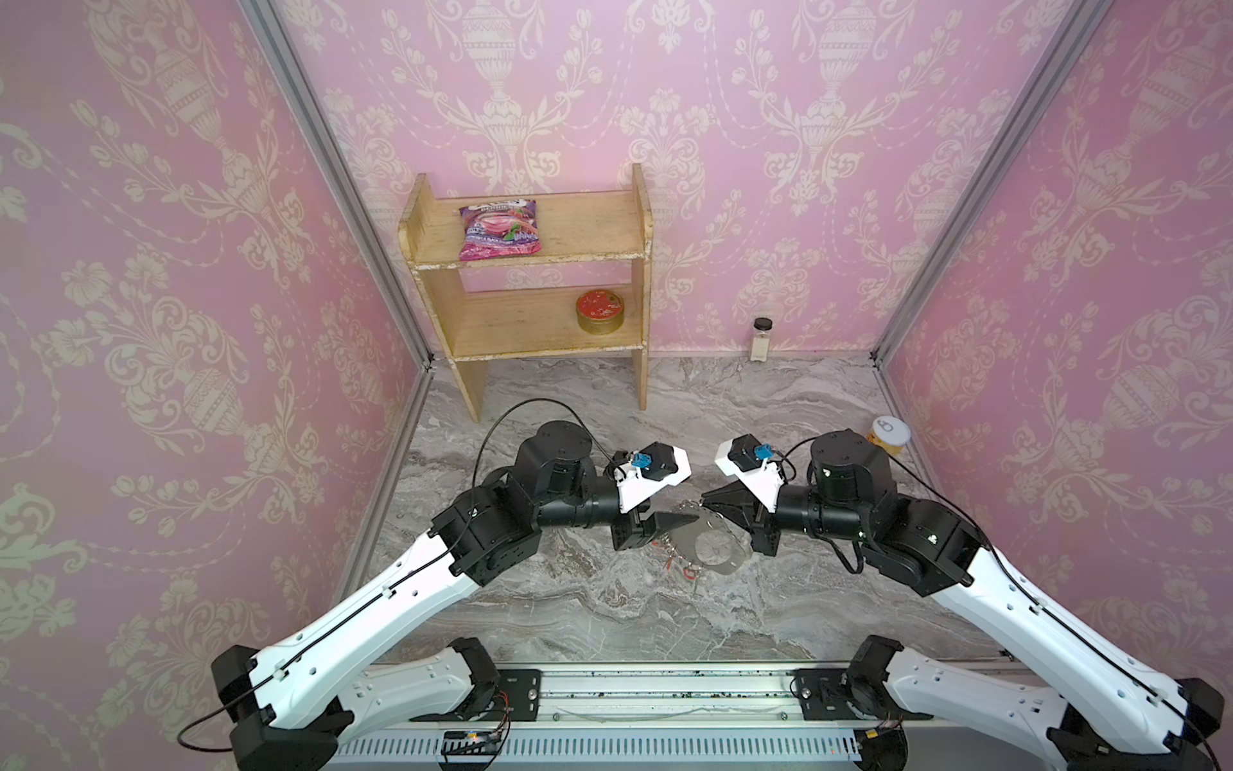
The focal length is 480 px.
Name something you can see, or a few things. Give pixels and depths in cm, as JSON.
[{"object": "red gold round tin", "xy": [599, 313], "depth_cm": 96.5}, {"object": "wooden two-tier shelf", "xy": [476, 328], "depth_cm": 99.0}, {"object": "spice jar black lid", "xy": [761, 326], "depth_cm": 117.3}, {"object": "aluminium base rail", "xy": [542, 693], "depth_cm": 76.5}]
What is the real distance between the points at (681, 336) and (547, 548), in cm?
62.6
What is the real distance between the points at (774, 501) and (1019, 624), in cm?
23.5
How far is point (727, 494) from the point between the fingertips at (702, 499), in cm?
5.0
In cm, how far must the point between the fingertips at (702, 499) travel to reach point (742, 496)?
7.6
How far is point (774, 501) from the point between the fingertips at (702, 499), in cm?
10.8
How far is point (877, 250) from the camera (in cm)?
104.6
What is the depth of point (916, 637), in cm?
80.2
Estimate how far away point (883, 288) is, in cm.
112.0
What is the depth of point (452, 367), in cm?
96.0
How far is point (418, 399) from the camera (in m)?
1.197
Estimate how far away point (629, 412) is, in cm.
111.9
